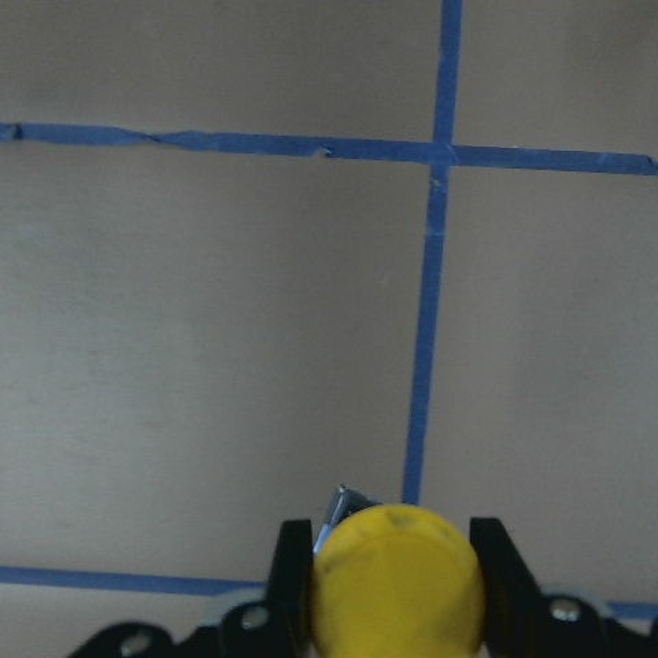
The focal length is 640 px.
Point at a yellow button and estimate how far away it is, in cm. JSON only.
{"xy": [396, 572], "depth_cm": 13.2}
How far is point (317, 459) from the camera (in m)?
0.330
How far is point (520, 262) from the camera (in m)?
0.316
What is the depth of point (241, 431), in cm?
32.7
